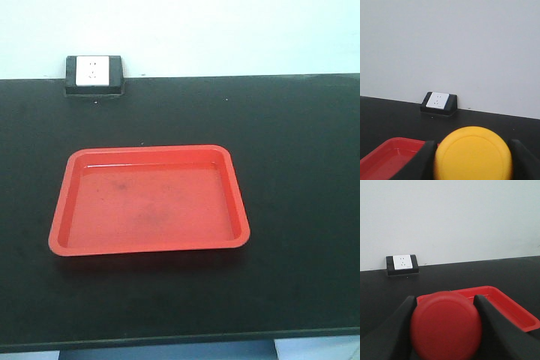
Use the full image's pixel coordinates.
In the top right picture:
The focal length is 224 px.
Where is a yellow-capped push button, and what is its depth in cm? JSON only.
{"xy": [473, 169], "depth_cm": 9.2}
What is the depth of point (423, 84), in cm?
106.6
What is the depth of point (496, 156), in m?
0.10
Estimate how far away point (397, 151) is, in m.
0.71
